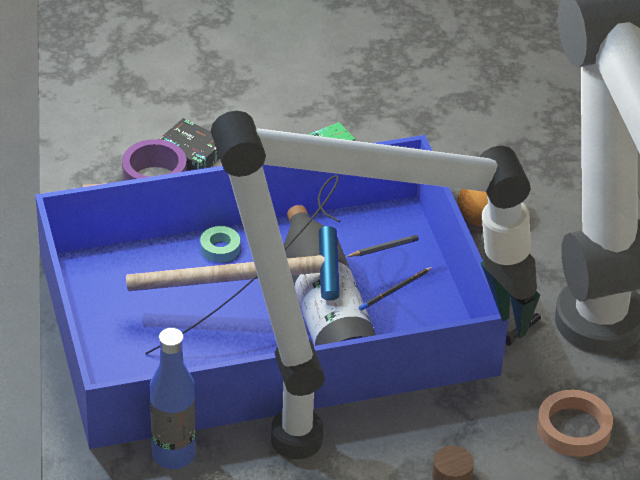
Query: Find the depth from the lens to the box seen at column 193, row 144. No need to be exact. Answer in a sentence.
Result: The camera sees the box seen at column 193, row 144 at a depth of 3.4 m.
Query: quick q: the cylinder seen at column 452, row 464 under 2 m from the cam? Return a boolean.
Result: false
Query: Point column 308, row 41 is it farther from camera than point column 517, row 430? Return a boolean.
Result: true
